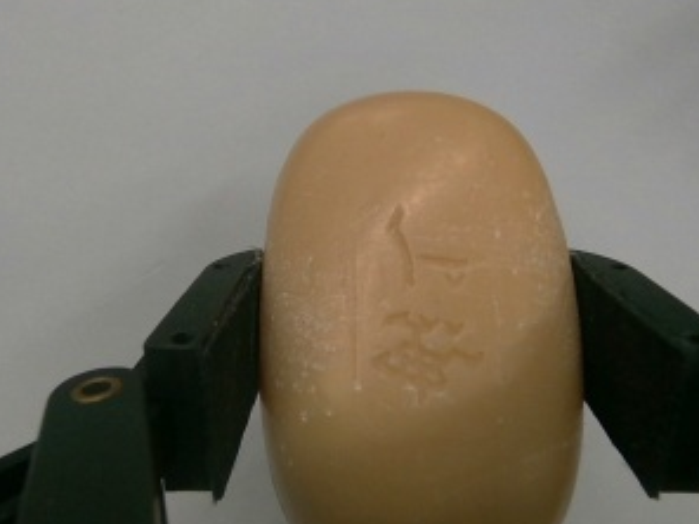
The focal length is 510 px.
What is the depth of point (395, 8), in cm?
23.5
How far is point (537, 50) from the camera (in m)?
0.23
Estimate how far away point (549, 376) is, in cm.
7.6
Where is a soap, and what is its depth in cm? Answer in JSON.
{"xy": [423, 345], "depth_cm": 7.4}
